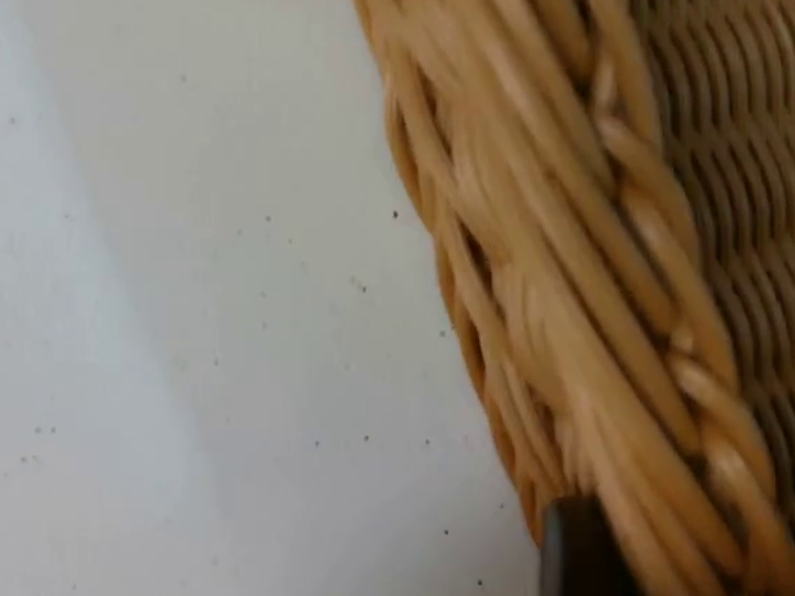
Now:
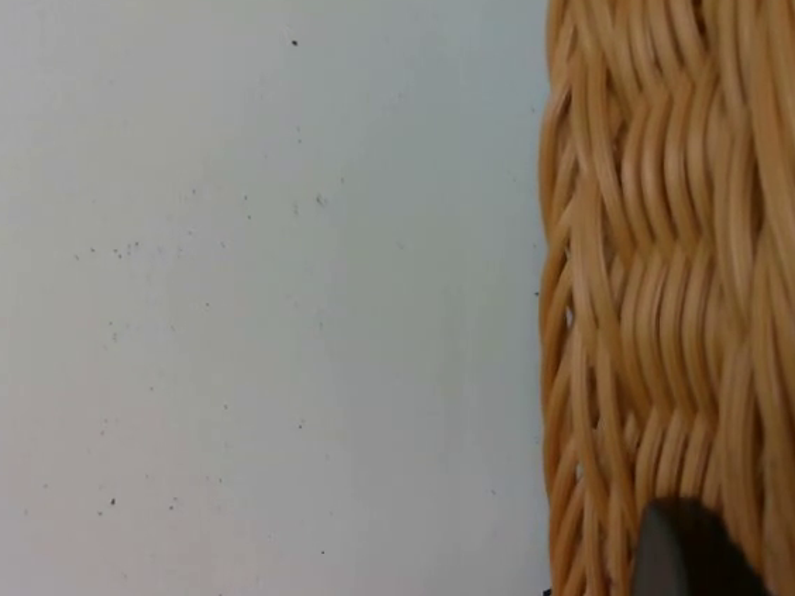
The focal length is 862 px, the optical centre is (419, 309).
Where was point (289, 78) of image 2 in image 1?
out of view
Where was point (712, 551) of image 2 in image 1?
on the gripper
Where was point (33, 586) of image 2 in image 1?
out of view
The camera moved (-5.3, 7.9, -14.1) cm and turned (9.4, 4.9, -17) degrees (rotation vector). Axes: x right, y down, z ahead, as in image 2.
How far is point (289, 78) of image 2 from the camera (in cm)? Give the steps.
Same point in image 1: out of view, so can't triangulate
Depth ≈ 24.7 cm
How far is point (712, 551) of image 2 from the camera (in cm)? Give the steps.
Same point in image 1: it moves with the camera, so can't triangulate
Depth ≈ 9.9 cm
